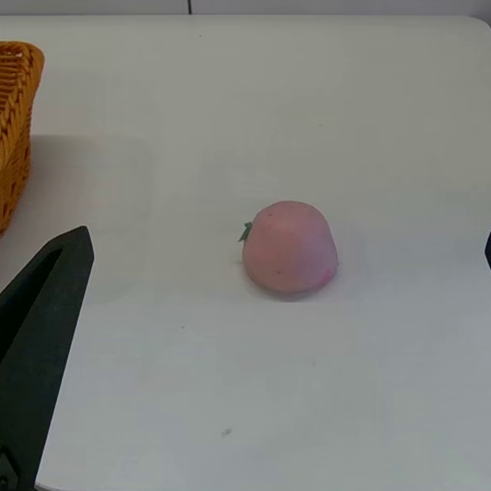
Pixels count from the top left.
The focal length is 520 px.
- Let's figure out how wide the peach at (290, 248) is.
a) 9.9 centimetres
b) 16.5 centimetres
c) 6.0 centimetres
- c
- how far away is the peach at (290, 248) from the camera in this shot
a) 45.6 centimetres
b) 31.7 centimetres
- b
